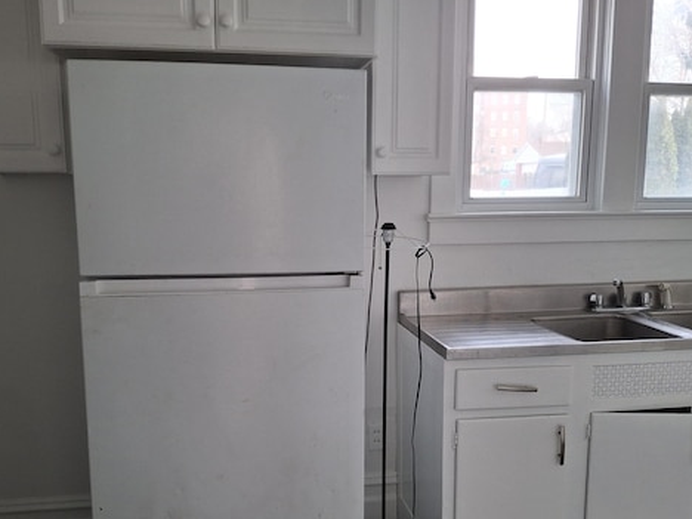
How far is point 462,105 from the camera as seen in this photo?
251cm

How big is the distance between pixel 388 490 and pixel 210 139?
64.1 inches

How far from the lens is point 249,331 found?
1677mm

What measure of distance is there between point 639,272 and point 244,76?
188cm

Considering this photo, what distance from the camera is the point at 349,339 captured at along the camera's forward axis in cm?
173

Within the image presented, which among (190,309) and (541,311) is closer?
(190,309)

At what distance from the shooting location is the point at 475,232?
2.52 metres

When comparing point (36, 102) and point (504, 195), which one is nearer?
point (36, 102)

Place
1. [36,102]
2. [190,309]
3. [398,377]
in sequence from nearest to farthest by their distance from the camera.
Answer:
[190,309] < [36,102] < [398,377]

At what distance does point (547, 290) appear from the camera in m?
2.57

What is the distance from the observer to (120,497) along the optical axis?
1.66 m

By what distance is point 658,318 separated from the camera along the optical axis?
2530mm

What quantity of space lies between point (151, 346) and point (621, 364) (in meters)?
1.47

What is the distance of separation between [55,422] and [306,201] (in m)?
1.41

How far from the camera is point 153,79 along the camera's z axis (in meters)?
1.60

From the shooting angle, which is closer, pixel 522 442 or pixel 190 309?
pixel 190 309

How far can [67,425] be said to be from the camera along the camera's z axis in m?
2.37

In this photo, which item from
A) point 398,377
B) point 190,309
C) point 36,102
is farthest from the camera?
point 398,377

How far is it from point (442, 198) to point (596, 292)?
76 cm

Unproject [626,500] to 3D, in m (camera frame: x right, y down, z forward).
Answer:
(0.94, 0.81, 2.09)

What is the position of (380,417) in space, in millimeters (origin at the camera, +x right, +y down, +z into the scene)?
(138, 631, 2517)

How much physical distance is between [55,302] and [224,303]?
1.00 metres

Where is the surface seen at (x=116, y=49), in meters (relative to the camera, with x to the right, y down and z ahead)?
(-0.60, -0.55, 1.72)
